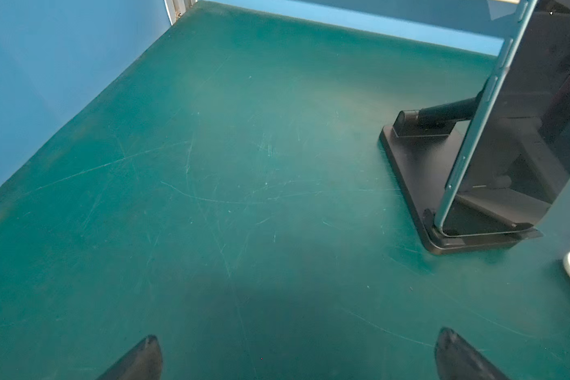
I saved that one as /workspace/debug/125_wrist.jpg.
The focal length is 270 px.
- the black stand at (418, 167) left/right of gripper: Right.
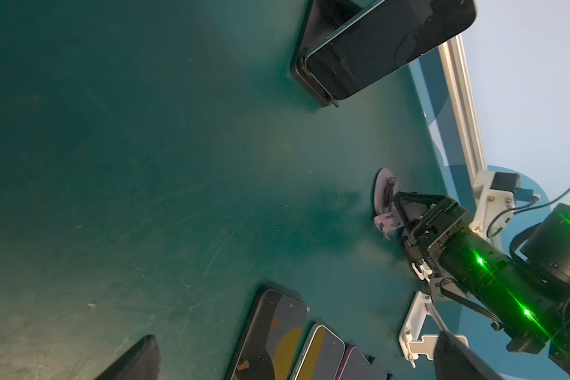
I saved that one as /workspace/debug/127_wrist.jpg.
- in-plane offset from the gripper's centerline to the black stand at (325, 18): Right by 0.037 meters, up by 0.109 meters.
